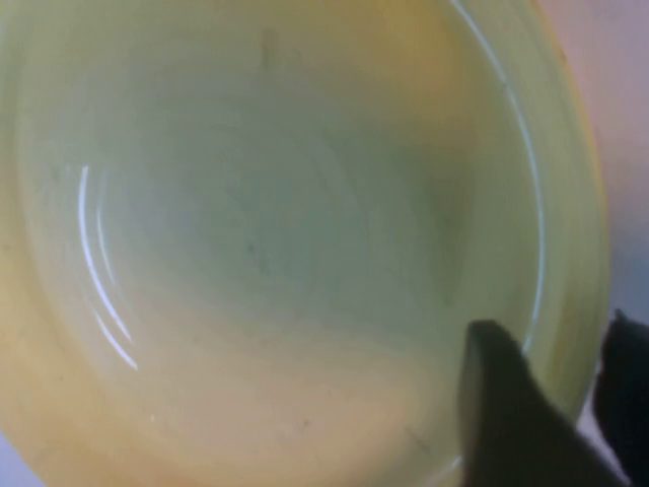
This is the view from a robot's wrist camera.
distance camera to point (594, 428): 12 cm.
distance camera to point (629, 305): 13 cm.
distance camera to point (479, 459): 7 cm.
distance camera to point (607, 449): 11 cm.
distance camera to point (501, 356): 10 cm.
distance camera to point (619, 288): 13 cm.
